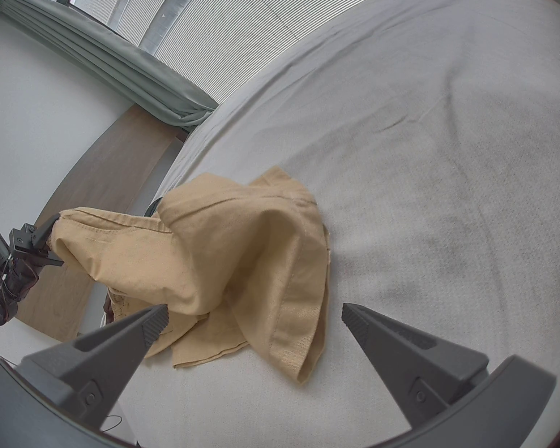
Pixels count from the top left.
Q: What's the depth of the spot at 328,78 in this frame? Use mm.
A: 273 millimetres.
Q: What's the depth of the spot at 229,98 in this frame? Use mm.
A: 941 millimetres.
Q: What's the depth of the spot at 191,230 in this frame? Use mm.
A: 110 millimetres.
Q: What's the depth of the spot at 179,59 in this frame? Use mm.
A: 809 millimetres.
Q: What's the depth of the spot at 350,306 in this frame? Use mm.
A: 90 millimetres.
Q: What's the depth of the spot at 273,211 in this frame? Use mm.
A: 104 millimetres.
